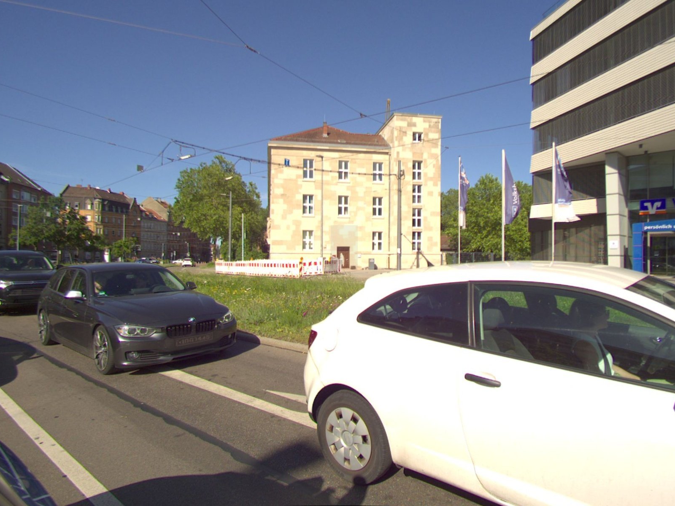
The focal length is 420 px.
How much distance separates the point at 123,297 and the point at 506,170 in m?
21.6

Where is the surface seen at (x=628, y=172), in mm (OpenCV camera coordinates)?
(20430, -5516, 29383)

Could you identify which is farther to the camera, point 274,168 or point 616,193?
point 274,168

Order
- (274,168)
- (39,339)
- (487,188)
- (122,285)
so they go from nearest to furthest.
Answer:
1. (39,339)
2. (122,285)
3. (274,168)
4. (487,188)

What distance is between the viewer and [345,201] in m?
44.7

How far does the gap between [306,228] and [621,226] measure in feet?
85.9

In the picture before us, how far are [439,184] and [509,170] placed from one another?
20.0 meters

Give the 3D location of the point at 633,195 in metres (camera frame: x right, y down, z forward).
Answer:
(20.38, -3.84, 28.85)

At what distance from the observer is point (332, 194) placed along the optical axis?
4260 cm

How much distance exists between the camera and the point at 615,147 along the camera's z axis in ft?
88.9

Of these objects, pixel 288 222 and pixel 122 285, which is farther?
pixel 288 222

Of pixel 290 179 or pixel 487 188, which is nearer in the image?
pixel 290 179

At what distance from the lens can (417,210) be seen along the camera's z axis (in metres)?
42.9

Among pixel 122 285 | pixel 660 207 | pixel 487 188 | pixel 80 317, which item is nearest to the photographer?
pixel 80 317

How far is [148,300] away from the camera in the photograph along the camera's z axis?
582 centimetres

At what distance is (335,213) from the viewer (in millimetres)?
42614

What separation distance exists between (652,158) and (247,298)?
30.2 metres

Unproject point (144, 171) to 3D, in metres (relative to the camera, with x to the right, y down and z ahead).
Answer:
(-9.46, -3.86, 20.66)

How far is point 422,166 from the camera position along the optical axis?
4270cm

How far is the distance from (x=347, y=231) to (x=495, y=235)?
32.8 metres

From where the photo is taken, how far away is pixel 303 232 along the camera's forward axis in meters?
42.3

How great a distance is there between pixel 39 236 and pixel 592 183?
237ft

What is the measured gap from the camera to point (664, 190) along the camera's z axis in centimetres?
2782
